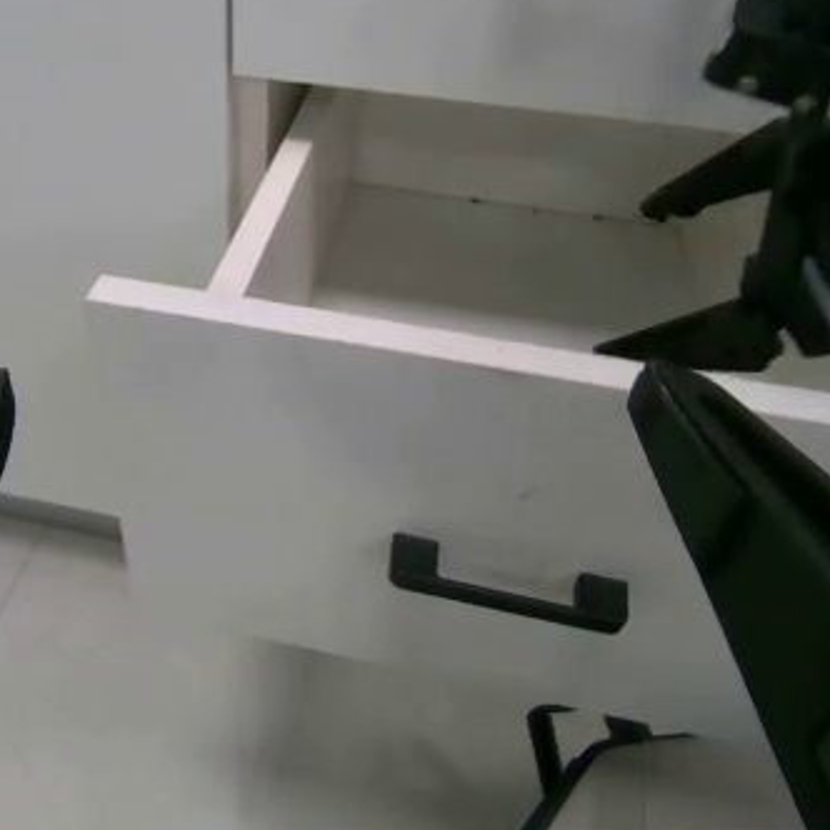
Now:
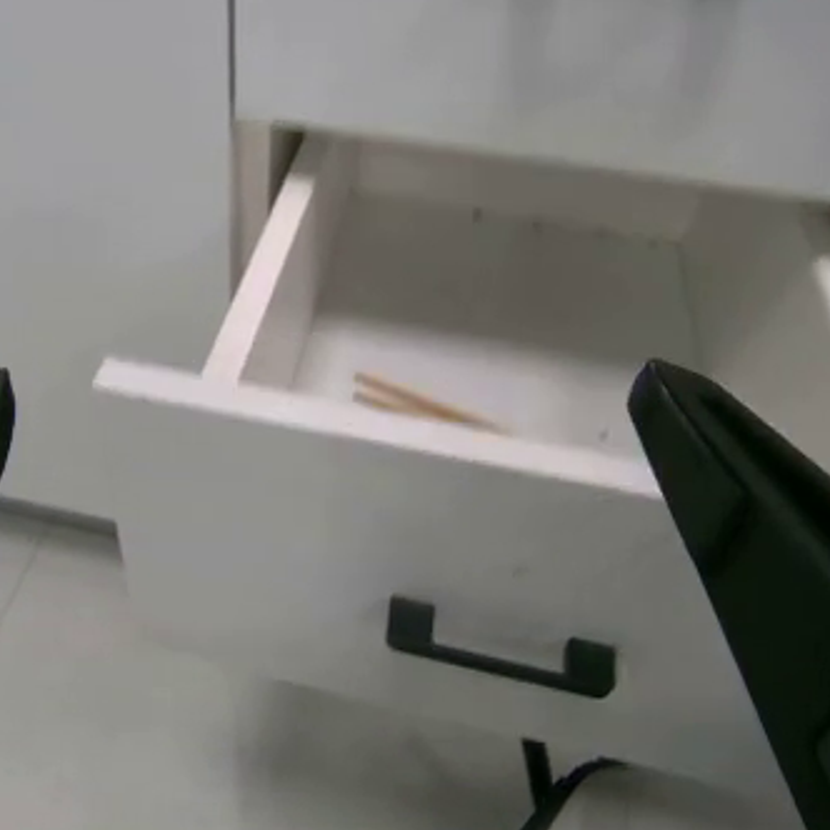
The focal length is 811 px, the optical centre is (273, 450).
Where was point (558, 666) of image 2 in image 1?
[569, 600]
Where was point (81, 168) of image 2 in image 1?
[79, 135]
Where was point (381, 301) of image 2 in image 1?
[380, 277]
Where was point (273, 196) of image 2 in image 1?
[272, 154]
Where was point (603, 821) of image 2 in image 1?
[617, 805]
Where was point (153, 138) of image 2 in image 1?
[151, 101]
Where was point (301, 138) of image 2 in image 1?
[299, 102]
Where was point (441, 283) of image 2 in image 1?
[440, 261]
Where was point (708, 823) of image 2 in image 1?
[724, 814]
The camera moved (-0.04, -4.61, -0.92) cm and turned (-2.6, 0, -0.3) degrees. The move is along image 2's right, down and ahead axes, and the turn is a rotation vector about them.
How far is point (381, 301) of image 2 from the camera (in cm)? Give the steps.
Match in image 1: (380, 277)
Lens distortion: small
Without the rotation = (380, 277) rotated by (2.6, 0, 0.3) degrees = (382, 239)
Shift in y = 239 - 301 = -62 px
Pixels from centre = 239 - 450 = -211 px
Depth = (focal length × move down - pixels from centre × move ahead) / shift = (811 × (-4.61) - (-211) × (-0.92)) / (-62) = (-3738.71 - 194.12) / (-62) = -3932.83 / (-62) = 63.4 cm
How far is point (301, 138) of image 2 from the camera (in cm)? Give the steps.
Match in image 1: (299, 102)
Lens distortion: small
Without the rotation = (299, 102) rotated by (2.6, 0, 0.3) degrees = (302, 58)
Shift in y = 58 - 138 = -80 px
Pixels from centre = 58 - 450 = -392 px
Depth = (focal length × move down - pixels from centre × move ahead) / shift = (811 × (-4.61) - (-392) × (-0.92)) / (-80) = (-3738.71 - 360.64) / (-80) = -4099.35 / (-80) = 51.2 cm
